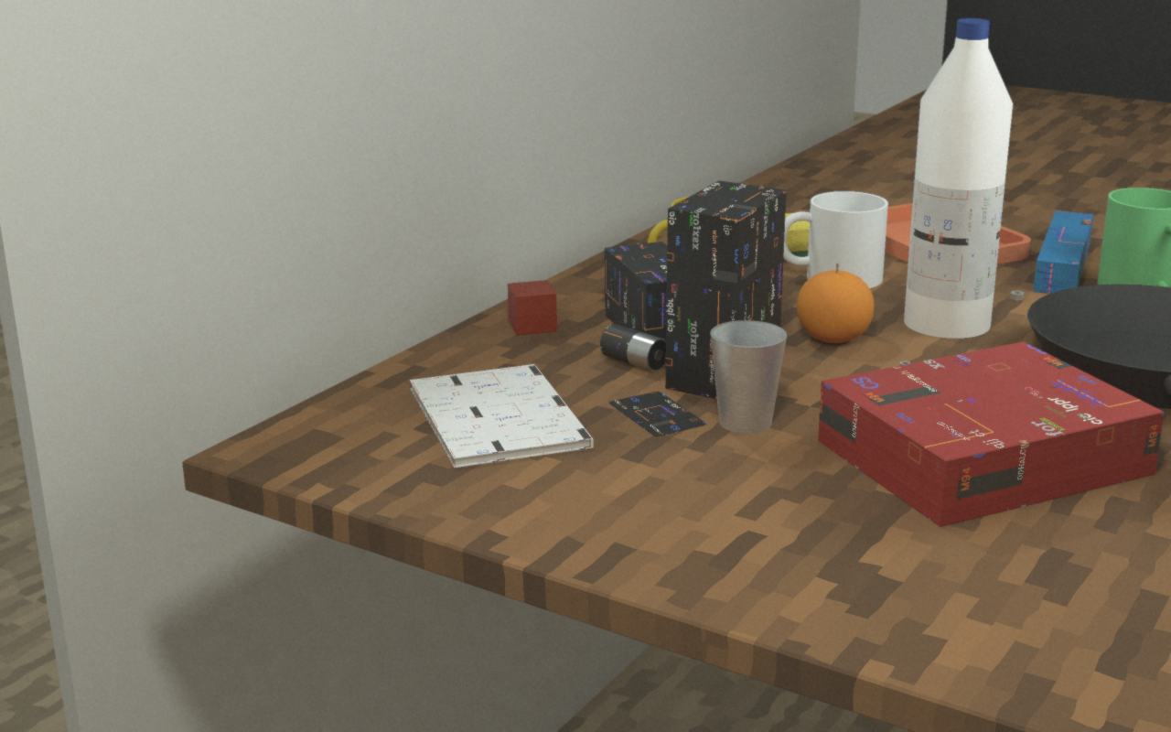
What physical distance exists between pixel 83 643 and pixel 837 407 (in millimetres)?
767

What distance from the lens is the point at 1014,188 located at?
2063 mm

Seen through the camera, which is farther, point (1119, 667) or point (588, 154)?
point (588, 154)

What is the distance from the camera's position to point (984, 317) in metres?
1.55

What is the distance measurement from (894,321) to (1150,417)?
0.40m

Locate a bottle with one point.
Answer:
(959,191)

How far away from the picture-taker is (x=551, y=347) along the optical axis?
1532 millimetres

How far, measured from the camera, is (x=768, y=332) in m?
1.35

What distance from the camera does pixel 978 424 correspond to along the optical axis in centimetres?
121.4

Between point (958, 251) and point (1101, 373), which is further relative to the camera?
point (958, 251)

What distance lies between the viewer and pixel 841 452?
1289 millimetres

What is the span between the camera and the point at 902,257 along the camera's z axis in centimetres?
178.1

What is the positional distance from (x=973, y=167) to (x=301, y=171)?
27.25 inches

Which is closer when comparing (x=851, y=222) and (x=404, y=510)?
(x=404, y=510)

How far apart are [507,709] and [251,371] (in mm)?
813

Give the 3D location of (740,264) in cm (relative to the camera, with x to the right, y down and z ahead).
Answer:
(13.8, -9.0, 135.4)

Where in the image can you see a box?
(1063, 252)

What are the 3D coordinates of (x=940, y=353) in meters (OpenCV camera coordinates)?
(0.351, -0.012, 1.508)

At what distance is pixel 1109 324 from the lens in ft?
5.09
